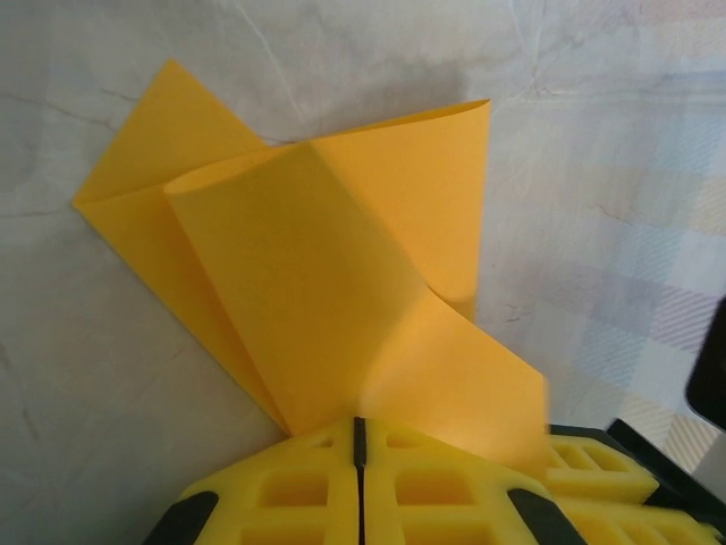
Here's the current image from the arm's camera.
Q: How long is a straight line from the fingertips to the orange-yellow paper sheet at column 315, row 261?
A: 0.044 meters.
